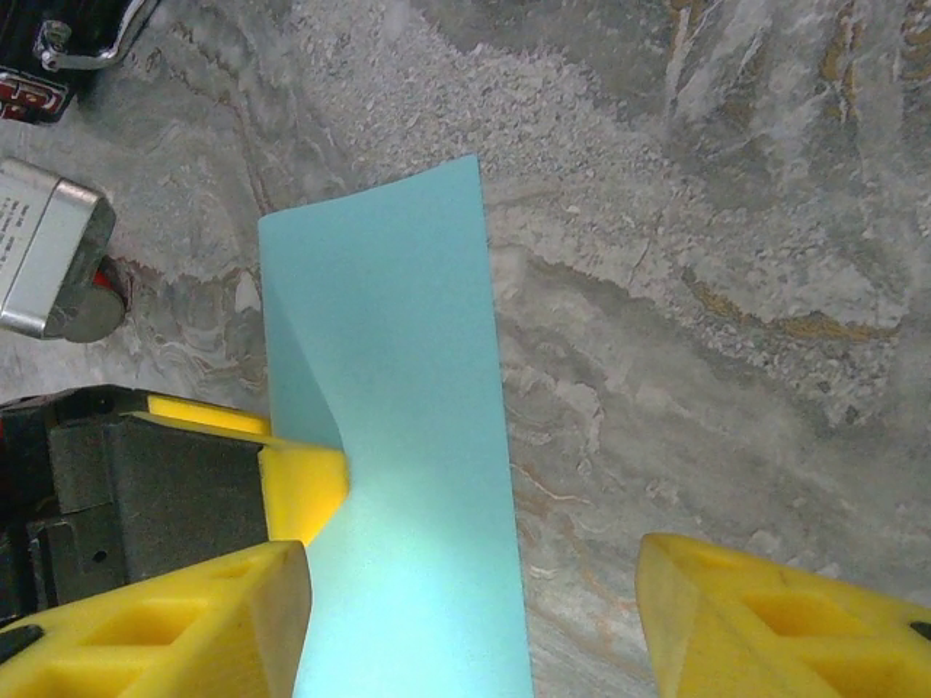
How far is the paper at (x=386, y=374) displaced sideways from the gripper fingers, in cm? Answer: left: 2.8 centimetres
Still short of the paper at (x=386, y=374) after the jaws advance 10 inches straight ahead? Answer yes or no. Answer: no
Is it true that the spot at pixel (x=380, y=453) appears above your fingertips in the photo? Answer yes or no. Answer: yes
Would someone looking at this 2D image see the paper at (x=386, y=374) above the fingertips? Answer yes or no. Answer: yes
